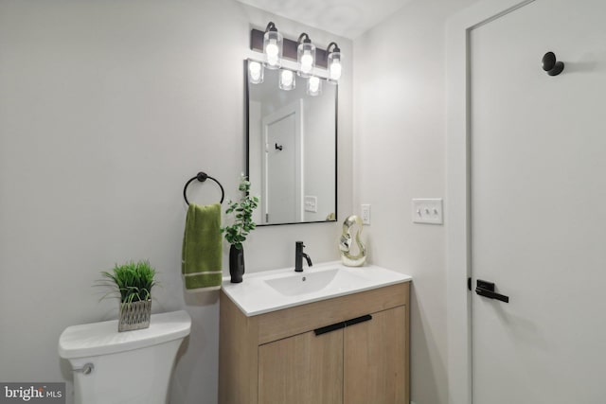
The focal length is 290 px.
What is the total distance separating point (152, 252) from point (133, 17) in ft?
3.57

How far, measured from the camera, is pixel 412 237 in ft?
5.10

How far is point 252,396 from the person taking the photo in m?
1.09

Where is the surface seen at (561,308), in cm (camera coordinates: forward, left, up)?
(101, -91, -38)

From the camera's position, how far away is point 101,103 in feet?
4.15

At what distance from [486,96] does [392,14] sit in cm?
82

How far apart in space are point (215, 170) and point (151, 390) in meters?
0.99

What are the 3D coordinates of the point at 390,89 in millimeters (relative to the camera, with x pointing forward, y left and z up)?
(1674, -509, 655)

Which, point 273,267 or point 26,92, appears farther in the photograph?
point 273,267

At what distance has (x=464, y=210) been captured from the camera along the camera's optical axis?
1287mm

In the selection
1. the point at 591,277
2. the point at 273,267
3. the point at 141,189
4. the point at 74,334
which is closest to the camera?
the point at 591,277

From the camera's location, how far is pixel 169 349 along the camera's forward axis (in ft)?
3.82

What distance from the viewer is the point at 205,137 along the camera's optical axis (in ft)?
4.86

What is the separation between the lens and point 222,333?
1.43m

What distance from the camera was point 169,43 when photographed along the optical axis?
1.40 meters

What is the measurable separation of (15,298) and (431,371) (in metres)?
1.86

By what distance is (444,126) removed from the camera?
139cm

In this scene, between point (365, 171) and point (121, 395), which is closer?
point (121, 395)

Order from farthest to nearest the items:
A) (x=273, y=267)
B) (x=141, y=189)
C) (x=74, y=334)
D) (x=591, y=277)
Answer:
1. (x=273, y=267)
2. (x=141, y=189)
3. (x=74, y=334)
4. (x=591, y=277)

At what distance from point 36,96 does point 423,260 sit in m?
1.88

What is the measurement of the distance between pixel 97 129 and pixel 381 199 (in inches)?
58.7

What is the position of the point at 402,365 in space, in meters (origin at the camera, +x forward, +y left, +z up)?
(1.50, -0.52, -0.85)

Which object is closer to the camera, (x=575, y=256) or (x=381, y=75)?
(x=575, y=256)
